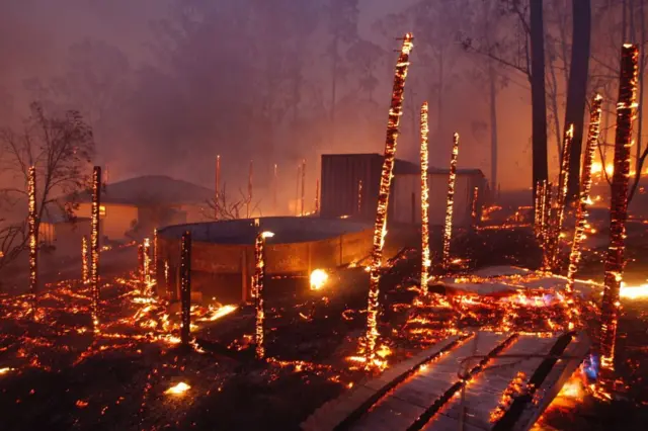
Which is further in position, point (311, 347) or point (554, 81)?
point (554, 81)

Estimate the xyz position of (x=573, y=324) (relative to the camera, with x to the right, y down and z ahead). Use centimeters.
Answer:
(398, 174, 645)

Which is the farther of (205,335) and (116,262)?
(116,262)

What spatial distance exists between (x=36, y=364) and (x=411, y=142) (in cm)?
4925

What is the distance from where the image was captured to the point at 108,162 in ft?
210

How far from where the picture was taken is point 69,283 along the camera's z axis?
1477cm

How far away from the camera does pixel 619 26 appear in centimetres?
3017

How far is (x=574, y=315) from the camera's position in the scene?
22.2ft

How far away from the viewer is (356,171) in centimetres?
2059

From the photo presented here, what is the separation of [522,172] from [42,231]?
44.0 meters

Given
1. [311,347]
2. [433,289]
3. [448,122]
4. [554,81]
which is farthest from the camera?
[448,122]

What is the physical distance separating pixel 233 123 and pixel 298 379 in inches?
2286

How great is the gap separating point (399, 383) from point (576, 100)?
58.9 feet

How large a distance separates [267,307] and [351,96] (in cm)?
5470

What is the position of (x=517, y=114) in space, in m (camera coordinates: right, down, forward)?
(22.33, -11.60, 46.59)

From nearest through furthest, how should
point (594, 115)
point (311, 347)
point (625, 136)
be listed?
point (625, 136), point (594, 115), point (311, 347)

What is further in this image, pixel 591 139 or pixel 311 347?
pixel 311 347

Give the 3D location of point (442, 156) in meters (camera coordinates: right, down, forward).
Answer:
(14.25, -7.10, 48.47)

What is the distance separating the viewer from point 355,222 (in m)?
18.1

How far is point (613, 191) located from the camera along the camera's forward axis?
14.4ft

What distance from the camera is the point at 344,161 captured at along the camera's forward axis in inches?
824

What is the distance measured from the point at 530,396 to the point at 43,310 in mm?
12205

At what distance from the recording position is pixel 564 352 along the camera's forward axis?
14.9ft
